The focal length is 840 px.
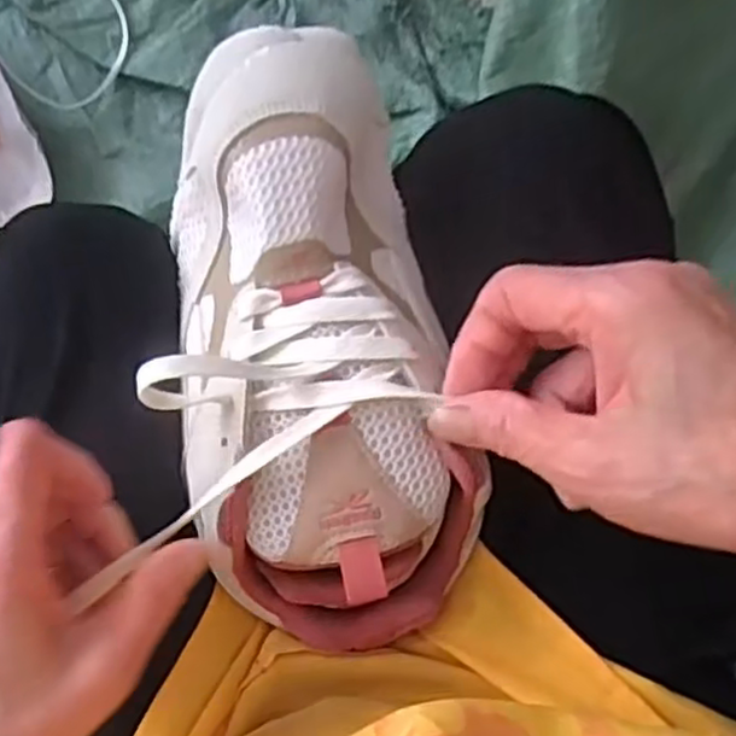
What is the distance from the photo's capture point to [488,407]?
12.00 inches

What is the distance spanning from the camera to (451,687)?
0.350 meters

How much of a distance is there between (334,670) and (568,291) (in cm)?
17.4

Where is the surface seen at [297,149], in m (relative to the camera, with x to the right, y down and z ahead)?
(-0.030, -0.077, 0.337)

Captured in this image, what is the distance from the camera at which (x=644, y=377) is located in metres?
0.273

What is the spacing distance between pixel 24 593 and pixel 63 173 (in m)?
0.651

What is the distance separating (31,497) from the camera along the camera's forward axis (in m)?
0.263

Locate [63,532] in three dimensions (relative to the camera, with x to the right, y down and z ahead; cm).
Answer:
(-11.9, 6.4, 30.6)

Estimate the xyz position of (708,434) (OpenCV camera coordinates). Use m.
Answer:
(0.091, 0.023, 0.262)

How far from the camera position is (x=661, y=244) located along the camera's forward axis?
412mm

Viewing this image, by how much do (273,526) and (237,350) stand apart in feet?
0.230

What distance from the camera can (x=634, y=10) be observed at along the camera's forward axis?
72.9cm

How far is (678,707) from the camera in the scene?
340mm

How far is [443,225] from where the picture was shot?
38.2 cm

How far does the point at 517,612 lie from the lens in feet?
1.165

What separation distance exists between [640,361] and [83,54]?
75.2 cm
